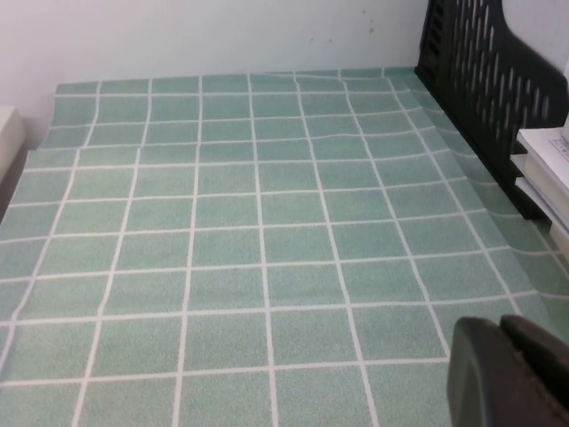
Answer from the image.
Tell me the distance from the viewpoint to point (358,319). 32.0 cm
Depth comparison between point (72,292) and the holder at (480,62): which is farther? The holder at (480,62)
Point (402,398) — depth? 27.9 cm
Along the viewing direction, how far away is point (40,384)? 28.4 cm
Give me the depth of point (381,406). 27.5 cm
